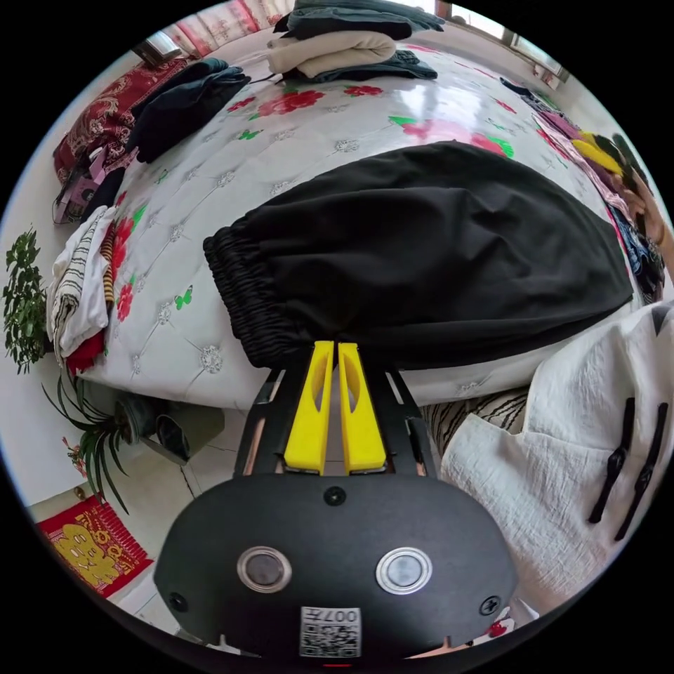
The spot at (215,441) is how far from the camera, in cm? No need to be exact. about 114 cm
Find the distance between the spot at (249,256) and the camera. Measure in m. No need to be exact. about 0.16 m
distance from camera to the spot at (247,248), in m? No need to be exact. about 0.16 m
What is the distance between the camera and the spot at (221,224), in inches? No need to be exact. about 9 in
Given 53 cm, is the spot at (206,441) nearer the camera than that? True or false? false
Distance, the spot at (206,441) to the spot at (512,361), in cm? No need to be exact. about 138 cm
